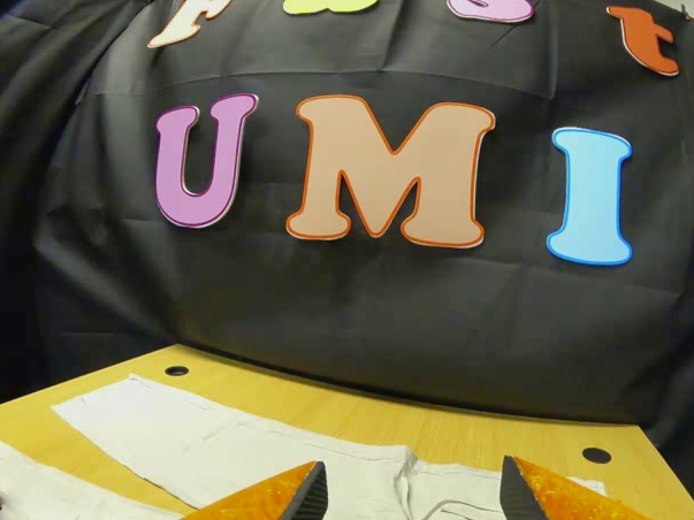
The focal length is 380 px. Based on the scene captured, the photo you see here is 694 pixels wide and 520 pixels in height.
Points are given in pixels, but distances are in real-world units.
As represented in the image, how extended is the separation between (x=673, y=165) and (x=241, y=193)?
0.788 meters

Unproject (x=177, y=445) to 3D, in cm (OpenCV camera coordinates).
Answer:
(-24.6, 27.0, 40.7)

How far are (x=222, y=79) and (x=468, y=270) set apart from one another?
629 millimetres

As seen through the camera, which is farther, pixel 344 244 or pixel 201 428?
pixel 344 244

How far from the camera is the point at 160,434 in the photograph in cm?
42.6

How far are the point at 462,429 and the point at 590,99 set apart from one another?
2.262 ft

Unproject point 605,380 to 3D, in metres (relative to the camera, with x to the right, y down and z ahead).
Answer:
(0.470, 0.240, 0.519)

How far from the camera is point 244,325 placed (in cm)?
70.5

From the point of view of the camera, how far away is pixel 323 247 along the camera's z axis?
24.93 inches

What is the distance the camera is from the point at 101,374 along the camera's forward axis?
0.582m

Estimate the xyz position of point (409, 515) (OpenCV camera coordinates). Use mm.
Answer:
(56, 322, 315)

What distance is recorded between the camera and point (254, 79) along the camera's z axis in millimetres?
618

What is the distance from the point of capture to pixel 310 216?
0.621m

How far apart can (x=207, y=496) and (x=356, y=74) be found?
0.730 metres

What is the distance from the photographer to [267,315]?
27.05 inches

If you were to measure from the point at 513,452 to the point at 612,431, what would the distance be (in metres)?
0.230

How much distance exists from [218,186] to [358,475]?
1.918 feet

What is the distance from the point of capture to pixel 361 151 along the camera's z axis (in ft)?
1.911

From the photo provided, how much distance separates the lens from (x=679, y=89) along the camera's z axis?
0.423 metres
